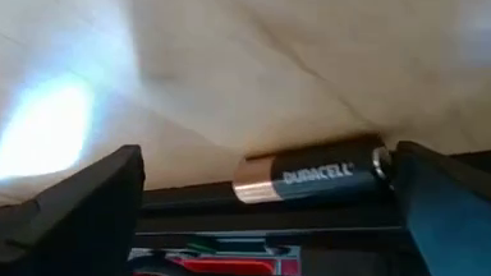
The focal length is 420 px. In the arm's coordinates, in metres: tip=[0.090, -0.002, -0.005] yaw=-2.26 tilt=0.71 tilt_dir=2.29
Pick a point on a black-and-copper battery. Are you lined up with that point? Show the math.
Black-and-copper battery: at (330, 169)
Going straight down, the gripper lands at: (277, 129)
Offset right in the picture ≈ 0.017 m
Offset up in the picture ≈ -0.009 m
Picture right, in the arm's axes = (cos(yaw), sin(yaw)) = (cos(-2.26), sin(-2.26)) = (-0.636, -0.772)
Picture up, in the arm's axes = (-sin(yaw), cos(yaw)) = (0.772, -0.636)
Move = offset right × picture right + offset up × picture up = 0.017 × (-0.636, -0.772) + (-0.009) × (0.772, -0.636) = (-0.018, -0.007) m
New position = tip + move = (0.090, -0.002) + (-0.018, -0.007) = (0.072, -0.009) m
Length of the move = √((-0.018)² + (-0.007)²) = 0.019 m
Lined up (within 0.02 m)? 0.019 < 0.02, so yes
